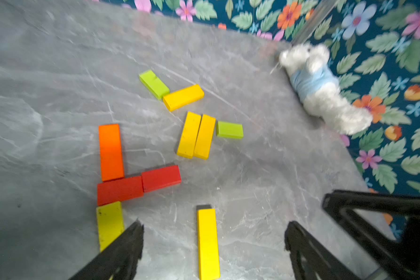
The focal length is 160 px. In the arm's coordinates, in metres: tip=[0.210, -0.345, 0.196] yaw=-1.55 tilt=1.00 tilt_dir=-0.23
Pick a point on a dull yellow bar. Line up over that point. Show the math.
Dull yellow bar: at (109, 224)
Spot straight below the gripper: (176, 230)
Error right in the picture ≈ -0.092 m
Error up in the picture ≈ 0.007 m
Picture right, in the arm's axes = (cos(yaw), sin(yaw)) = (cos(-1.55), sin(-1.55)) = (0.021, -1.000)
Picture up, in the arm's axes = (-sin(yaw), cos(yaw)) = (1.000, 0.021)
Move = error right × picture right + error up × picture up = -0.092 × (0.021, -1.000) + 0.007 × (1.000, 0.021) = (0.005, 0.092) m
Target = tip + move = (0.210, -0.345) + (0.005, 0.092) = (0.215, -0.253) m
Distance to move = √(0.005² + 0.092²) = 0.092 m
Already lined up (within 0.02 m)? 0.092 ≥ 0.02, so no
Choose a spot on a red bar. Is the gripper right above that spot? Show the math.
Red bar: at (119, 189)
Spot straight below the gripper: (176, 230)
Error right in the picture ≈ -0.091 m
Error up in the picture ≈ 0.050 m
Picture right, in the arm's axes = (cos(yaw), sin(yaw)) = (cos(-1.55), sin(-1.55)) = (0.021, -1.000)
Picture up, in the arm's axes = (-sin(yaw), cos(yaw)) = (1.000, 0.021)
Move = error right × picture right + error up × picture up = -0.091 × (0.021, -1.000) + 0.050 × (1.000, 0.021) = (0.048, 0.092) m
Target = tip + move = (0.210, -0.345) + (0.048, 0.092) = (0.258, -0.253) m
Distance to move = √(0.048² + 0.092²) = 0.104 m
Lined up (within 0.02 m)? 0.104 ≥ 0.02, so no
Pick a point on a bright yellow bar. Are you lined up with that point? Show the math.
Bright yellow bar: at (207, 241)
Spot straight below the gripper: (176, 230)
Error right in the picture ≈ 0.050 m
Error up in the picture ≈ -0.016 m
Picture right, in the arm's axes = (cos(yaw), sin(yaw)) = (cos(-1.55), sin(-1.55)) = (0.021, -1.000)
Picture up, in the arm's axes = (-sin(yaw), cos(yaw)) = (1.000, 0.021)
Move = error right × picture right + error up × picture up = 0.050 × (0.021, -1.000) + (-0.016) × (1.000, 0.021) = (-0.015, -0.050) m
Target = tip + move = (0.210, -0.345) + (-0.015, -0.050) = (0.195, -0.395) m
Distance to move = √((-0.015)² + (-0.050)²) = 0.052 m
Lined up (within 0.02 m)? 0.052 ≥ 0.02, so no
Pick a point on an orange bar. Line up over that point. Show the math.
Orange bar: at (111, 152)
Spot straight below the gripper: (176, 230)
Error right in the picture ≈ -0.116 m
Error up in the picture ≈ 0.103 m
Picture right, in the arm's axes = (cos(yaw), sin(yaw)) = (cos(-1.55), sin(-1.55)) = (0.021, -1.000)
Picture up, in the arm's axes = (-sin(yaw), cos(yaw)) = (1.000, 0.021)
Move = error right × picture right + error up × picture up = -0.116 × (0.021, -1.000) + 0.103 × (1.000, 0.021) = (0.101, 0.118) m
Target = tip + move = (0.210, -0.345) + (0.101, 0.118) = (0.311, -0.227) m
Distance to move = √(0.101² + 0.118²) = 0.155 m
Already lined up (within 0.02 m)? 0.155 ≥ 0.02, so no
